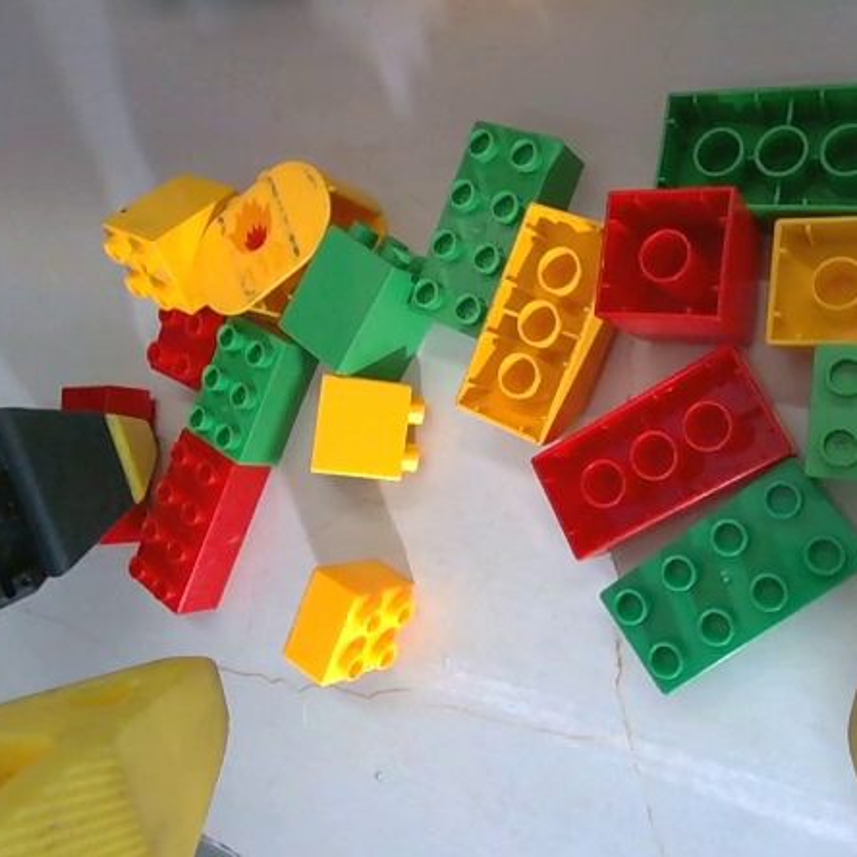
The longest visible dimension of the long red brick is 2.3 inches.
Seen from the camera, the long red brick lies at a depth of 10.9 inches.
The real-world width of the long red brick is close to 1.5 inches.
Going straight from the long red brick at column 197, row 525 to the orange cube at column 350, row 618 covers 3.3 inches.
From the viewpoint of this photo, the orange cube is 9.1 inches away.
